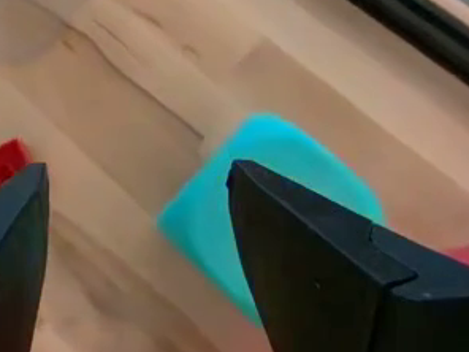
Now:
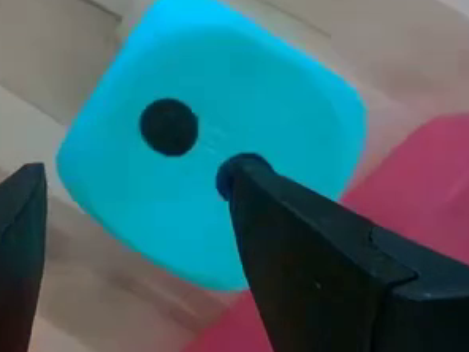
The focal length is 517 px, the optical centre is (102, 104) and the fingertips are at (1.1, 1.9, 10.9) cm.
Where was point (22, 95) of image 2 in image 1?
[120, 183]
